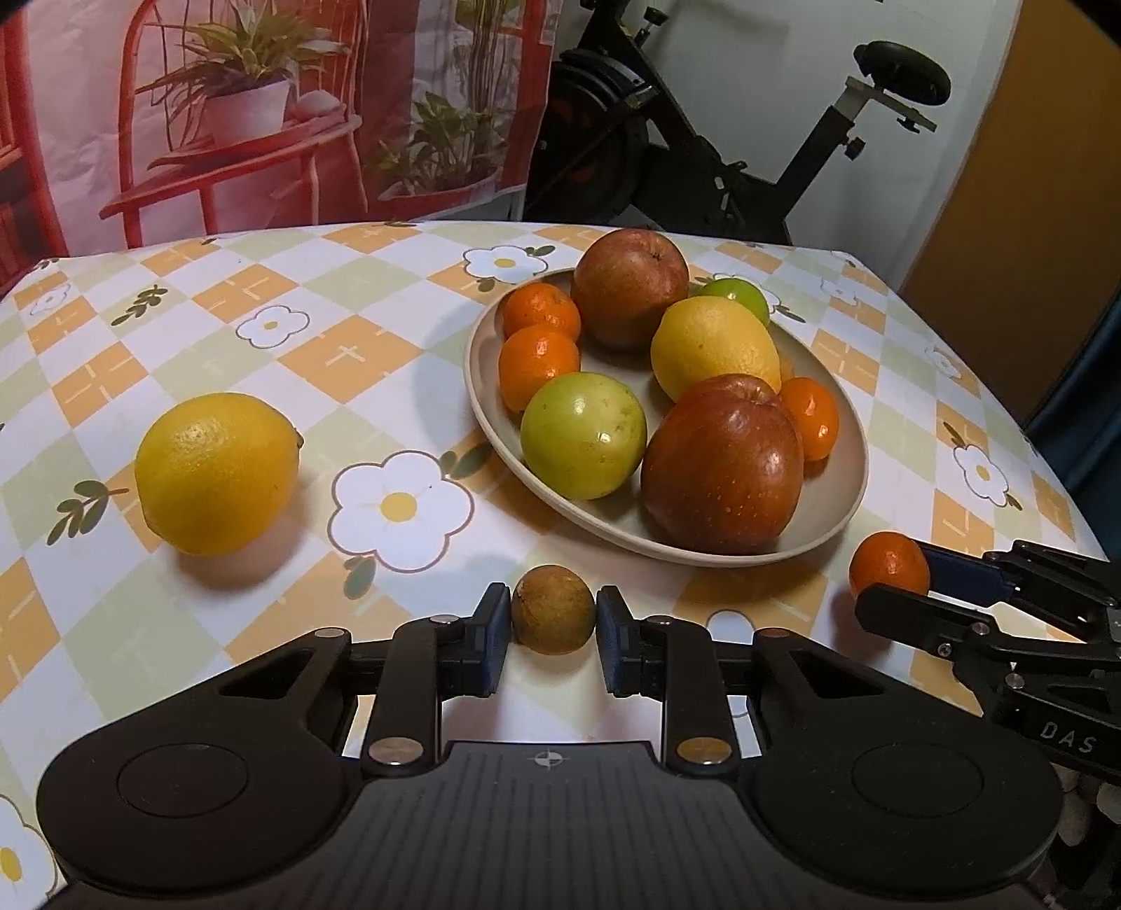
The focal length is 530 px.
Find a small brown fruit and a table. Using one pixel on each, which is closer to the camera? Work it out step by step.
Small brown fruit: at (554, 620), depth ~ 13.9 cm
Table: at (127, 365), depth ~ 21.9 cm
Comparison: 13.9 < 21.9
Closer: small brown fruit
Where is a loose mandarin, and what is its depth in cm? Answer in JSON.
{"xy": [888, 564], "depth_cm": 16.0}
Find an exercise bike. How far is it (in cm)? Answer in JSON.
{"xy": [759, 210], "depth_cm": 96.6}
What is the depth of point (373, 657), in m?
0.092
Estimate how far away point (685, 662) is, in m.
0.085
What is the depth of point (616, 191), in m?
1.139
